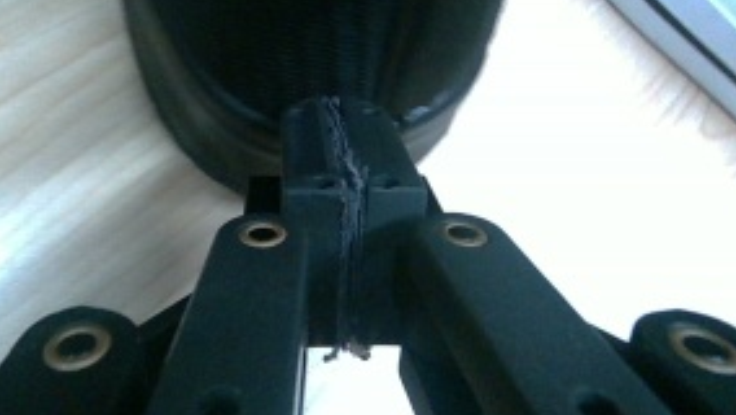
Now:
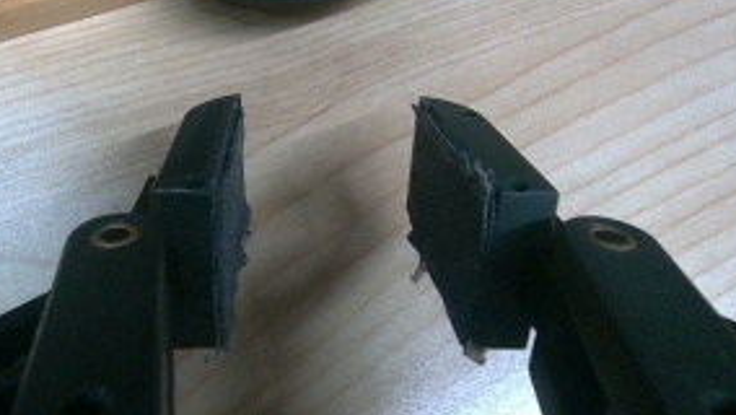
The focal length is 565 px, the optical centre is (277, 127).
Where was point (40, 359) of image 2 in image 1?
on the gripper
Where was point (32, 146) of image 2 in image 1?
out of view
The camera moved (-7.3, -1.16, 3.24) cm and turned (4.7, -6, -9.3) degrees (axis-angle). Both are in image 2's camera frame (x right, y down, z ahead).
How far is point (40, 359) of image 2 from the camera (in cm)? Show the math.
In image 1: it moves with the camera, so can't triangulate
Estimated depth ≈ 5.1 cm
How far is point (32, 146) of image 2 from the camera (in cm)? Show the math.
In image 1: out of view, so can't triangulate
Estimated depth ≈ 11.7 cm
